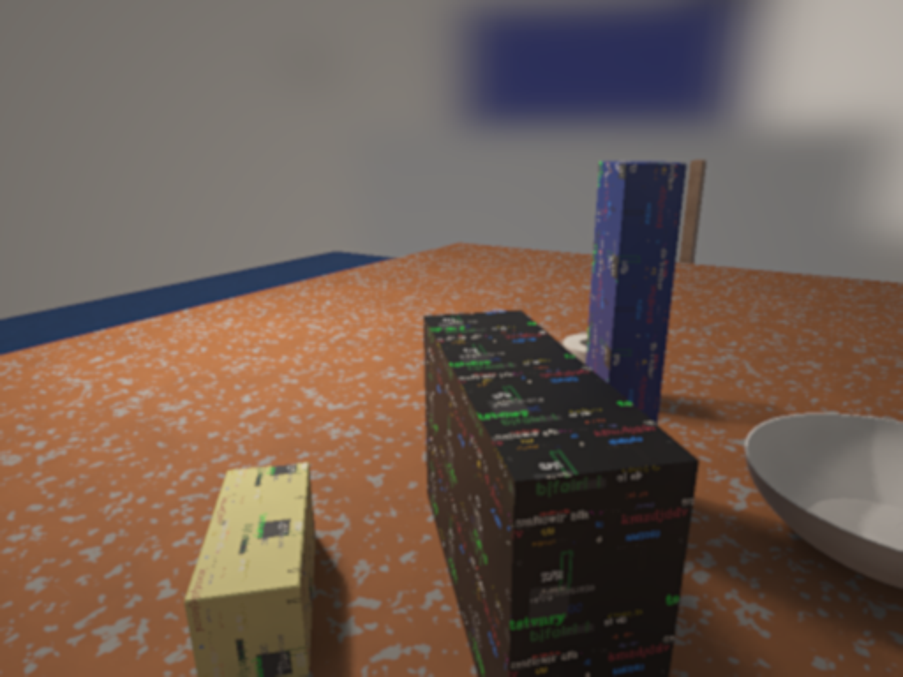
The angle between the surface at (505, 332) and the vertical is 90 deg.
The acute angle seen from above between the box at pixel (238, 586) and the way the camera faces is 11 deg.
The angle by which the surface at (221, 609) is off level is 90 deg.
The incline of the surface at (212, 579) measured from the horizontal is 0 deg.
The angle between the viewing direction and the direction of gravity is 72 deg.
